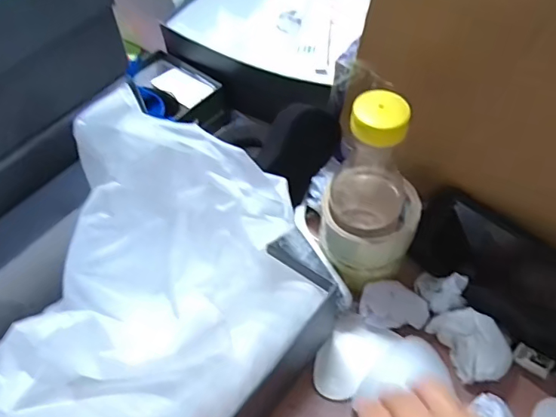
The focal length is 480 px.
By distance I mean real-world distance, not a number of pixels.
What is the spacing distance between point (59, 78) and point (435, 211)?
1.181ft

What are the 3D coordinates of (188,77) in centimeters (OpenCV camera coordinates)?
(-11.2, -16.4, 60.8)

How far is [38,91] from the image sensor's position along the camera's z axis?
327 mm

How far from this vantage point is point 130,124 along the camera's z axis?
0.959 feet

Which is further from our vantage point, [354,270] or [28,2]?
[354,270]

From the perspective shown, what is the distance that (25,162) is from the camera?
343 mm

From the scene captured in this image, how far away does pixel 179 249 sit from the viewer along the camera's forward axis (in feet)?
1.087

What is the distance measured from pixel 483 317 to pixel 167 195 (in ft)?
0.970

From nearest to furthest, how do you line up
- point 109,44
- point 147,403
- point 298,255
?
point 147,403 → point 109,44 → point 298,255

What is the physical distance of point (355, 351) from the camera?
42.7 centimetres

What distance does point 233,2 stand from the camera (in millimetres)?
783

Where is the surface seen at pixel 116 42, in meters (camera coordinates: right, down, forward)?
(-0.119, -0.123, 0.359)

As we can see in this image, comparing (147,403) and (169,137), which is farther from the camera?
(169,137)

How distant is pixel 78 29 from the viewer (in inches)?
12.90

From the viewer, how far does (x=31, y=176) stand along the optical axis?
13.80 inches

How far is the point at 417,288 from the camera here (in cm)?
45.5

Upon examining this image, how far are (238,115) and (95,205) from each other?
0.339 metres

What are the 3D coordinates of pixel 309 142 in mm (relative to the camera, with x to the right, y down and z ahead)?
(32, -66, 486)

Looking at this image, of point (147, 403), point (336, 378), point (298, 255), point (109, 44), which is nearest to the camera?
point (147, 403)

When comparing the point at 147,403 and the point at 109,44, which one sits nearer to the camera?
the point at 147,403

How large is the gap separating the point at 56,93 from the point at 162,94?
0.247 meters

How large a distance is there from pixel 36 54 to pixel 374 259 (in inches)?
12.02

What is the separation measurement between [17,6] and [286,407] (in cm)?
34.8
